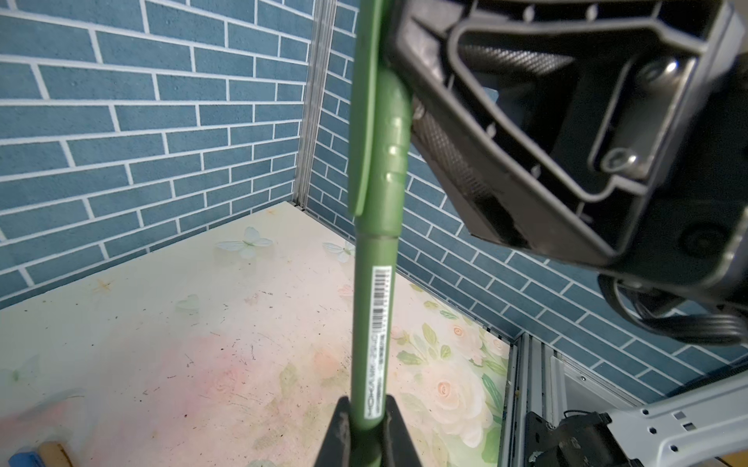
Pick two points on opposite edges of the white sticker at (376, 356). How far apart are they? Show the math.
Actual size ≈ 4.4 cm
Edge pixels: (373, 418), (382, 266)
Size in the image = √((382 − 373)² + (418 − 266)²) = 152 px
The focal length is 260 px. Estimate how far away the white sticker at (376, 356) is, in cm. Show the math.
Depth = focal length × actual size / size in the image = 260 × 4.4 / 152 = 7.5 cm
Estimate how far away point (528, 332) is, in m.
0.655
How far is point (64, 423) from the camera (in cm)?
30.6
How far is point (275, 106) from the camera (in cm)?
60.8
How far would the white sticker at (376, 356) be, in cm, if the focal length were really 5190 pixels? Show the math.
Depth = focal length × actual size / size in the image = 5190 × 4.4 / 152 = 150.2 cm
